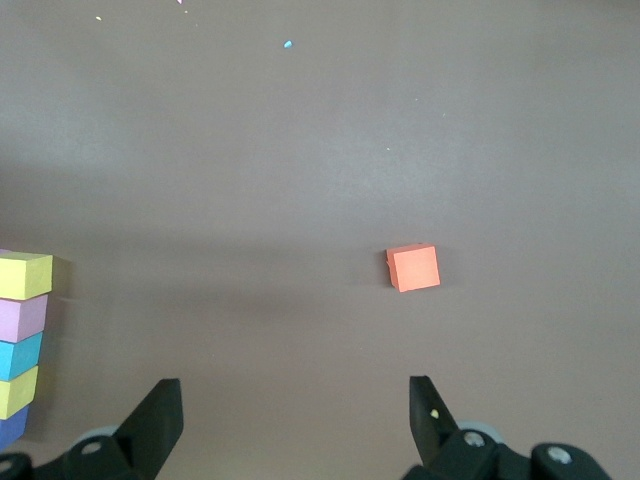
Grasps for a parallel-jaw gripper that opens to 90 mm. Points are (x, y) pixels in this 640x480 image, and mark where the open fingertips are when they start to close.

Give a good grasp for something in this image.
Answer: [[383, 270], [438, 261]]

